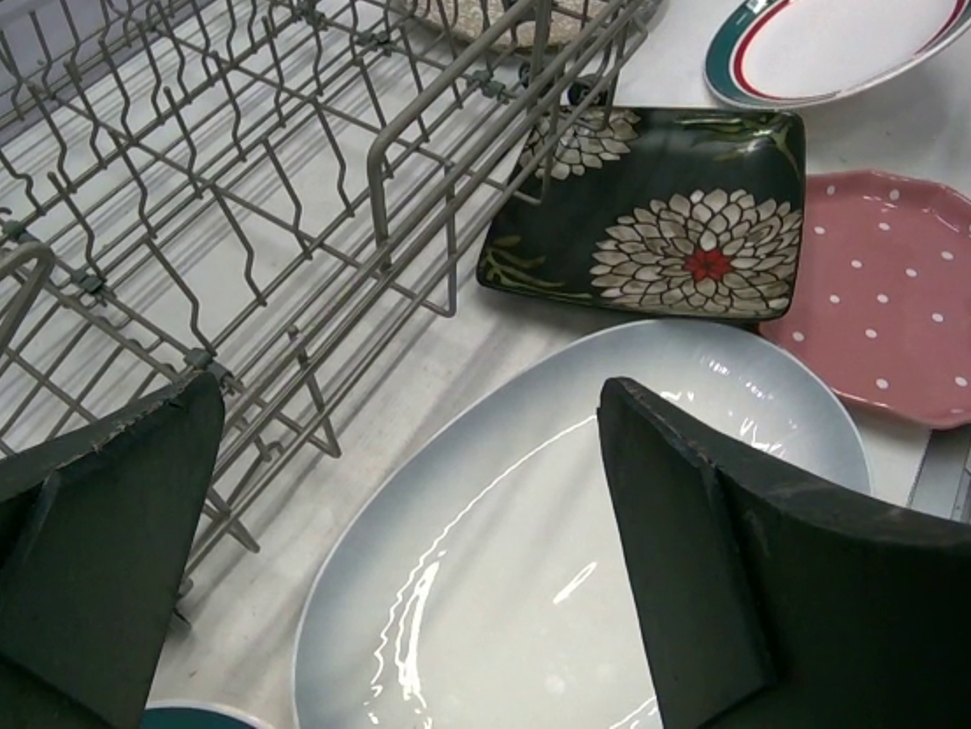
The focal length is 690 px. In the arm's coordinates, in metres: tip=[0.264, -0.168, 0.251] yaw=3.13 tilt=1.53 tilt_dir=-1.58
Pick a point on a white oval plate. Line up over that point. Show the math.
White oval plate: pixel (469, 605)
Spot straight below the gripper: (450, 636)
Offset right in the image ≈ 0.009 m
Offset up in the image ≈ 0.014 m
Image right, in the arm's axes = (cos(yaw), sin(yaw)) = (cos(3.13), sin(3.13)) = (-1.000, 0.012)
Image up, in the arm's axes = (-sin(yaw), cos(yaw)) = (-0.012, -1.000)
Move = offset right × image right + offset up × image up = 0.009 × (-1.000, 0.012) + 0.014 × (-0.012, -1.000) = (-0.009, -0.014) m
Target = tip + move = (0.264, -0.168) + (-0.009, -0.014) = (0.255, -0.182) m
Distance to move = √((-0.009)² + (-0.014)²) = 0.017 m
Lined up before moving (within 0.02 m)? 0.017 < 0.02, so yes
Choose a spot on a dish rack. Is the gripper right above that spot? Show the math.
Dish rack: pixel (220, 162)
Spot straight below the gripper: (450, 636)
Offset right in the image ≈ -0.179 m
Offset up in the image ≈ 0.342 m
Image right, in the arm's axes = (cos(yaw), sin(yaw)) = (cos(3.13), sin(3.13)) = (-1.000, 0.012)
Image up, in the arm's axes = (-sin(yaw), cos(yaw)) = (-0.012, -1.000)
Move = offset right × image right + offset up × image up = -0.179 × (-1.000, 0.012) + 0.342 × (-0.012, -1.000) = (0.175, -0.344) m
Target = tip + move = (0.264, -0.168) + (0.175, -0.344) = (0.439, -0.512) m
Distance to move = √(0.175² + (-0.344)²) = 0.386 m
Lined up (within 0.02 m)? 0.386 ≥ 0.02, so no
